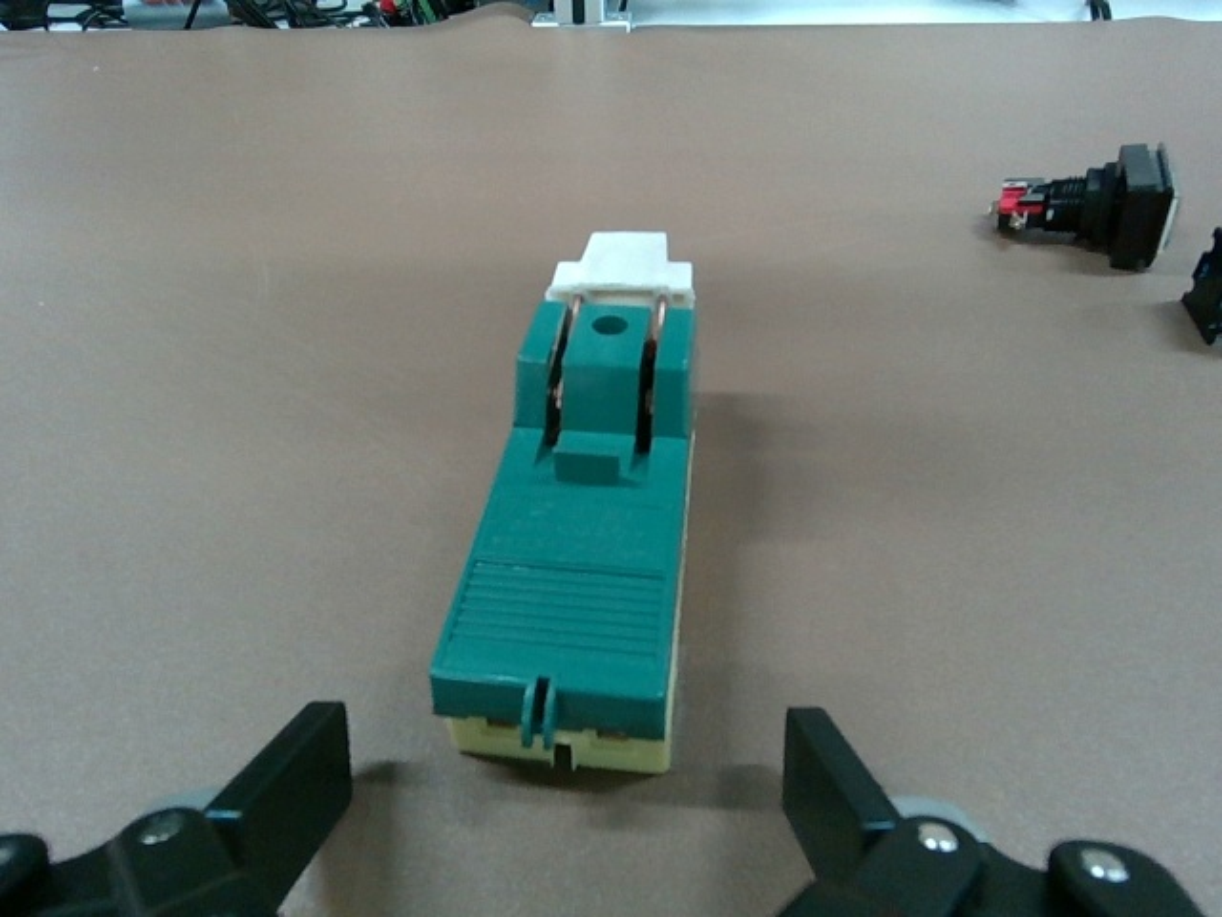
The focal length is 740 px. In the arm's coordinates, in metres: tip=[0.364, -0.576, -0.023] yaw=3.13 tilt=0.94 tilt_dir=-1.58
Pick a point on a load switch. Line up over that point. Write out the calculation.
Load switch: pixel (583, 554)
Spot straight below the gripper: (570, 746)
Error right in the picture: about 0.004 m
Error up in the picture: about 0.019 m
Picture right, in the arm's axes = (cos(yaw), sin(yaw)) = (cos(3.13), sin(3.13)) = (-1.000, 0.012)
Picture up, in the arm's axes = (-sin(yaw), cos(yaw)) = (-0.012, -1.000)
Move = error right * picture right + error up * picture up = 0.004 * (-1.000, 0.012) + 0.019 * (-0.012, -1.000) = (-0.004, -0.019) m
New position = tip + move = (0.364, -0.576) + (-0.004, -0.019) = (0.360, -0.595) m
Distance to move = sqrt((-0.004)^2 + (-0.019)^2) = 0.019 m
Lined up to begin with (within 0.02 m)? 0.019 < 0.02, so yes
